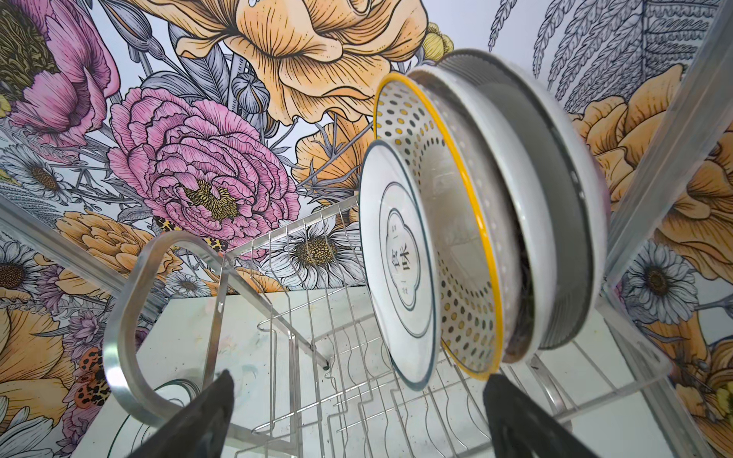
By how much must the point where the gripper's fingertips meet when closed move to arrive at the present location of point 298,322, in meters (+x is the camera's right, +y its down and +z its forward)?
(-0.148, 0.133, 0.535)

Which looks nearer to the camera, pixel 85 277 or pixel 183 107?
pixel 183 107

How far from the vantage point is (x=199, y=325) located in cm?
72.1

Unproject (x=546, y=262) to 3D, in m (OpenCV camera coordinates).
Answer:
(0.081, 0.008, 0.111)

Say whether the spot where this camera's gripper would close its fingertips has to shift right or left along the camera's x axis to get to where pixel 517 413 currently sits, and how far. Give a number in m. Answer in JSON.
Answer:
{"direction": "right", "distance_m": 0.046}

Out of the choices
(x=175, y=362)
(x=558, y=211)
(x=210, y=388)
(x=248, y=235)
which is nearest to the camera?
(x=210, y=388)

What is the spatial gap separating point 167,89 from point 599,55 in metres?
0.553

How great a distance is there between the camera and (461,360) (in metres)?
0.197

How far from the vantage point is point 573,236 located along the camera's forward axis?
0.356 feet

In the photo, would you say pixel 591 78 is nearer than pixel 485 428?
Yes

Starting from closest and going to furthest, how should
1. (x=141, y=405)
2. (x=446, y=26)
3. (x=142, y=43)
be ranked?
1. (x=141, y=405)
2. (x=446, y=26)
3. (x=142, y=43)

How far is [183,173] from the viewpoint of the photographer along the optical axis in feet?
1.537

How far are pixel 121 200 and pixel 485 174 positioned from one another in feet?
2.287

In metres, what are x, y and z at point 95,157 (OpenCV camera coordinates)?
(-0.477, -0.145, 0.464)

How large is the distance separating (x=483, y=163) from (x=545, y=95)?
40mm

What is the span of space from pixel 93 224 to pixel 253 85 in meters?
0.555

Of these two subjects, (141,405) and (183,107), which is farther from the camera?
(183,107)

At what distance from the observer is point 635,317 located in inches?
18.08

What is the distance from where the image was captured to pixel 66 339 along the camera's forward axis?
2.111ft

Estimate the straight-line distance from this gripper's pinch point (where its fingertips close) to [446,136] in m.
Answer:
0.101

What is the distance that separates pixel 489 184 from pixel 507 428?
0.081m

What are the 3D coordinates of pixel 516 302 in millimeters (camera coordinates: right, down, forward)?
(70, 25, 114)

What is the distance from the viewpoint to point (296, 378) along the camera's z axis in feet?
1.266

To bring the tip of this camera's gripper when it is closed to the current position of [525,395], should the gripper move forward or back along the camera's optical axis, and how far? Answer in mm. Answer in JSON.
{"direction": "back", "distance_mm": 17}

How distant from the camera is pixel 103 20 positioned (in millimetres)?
319

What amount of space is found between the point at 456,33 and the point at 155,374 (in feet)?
2.967

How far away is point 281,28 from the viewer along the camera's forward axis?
306mm
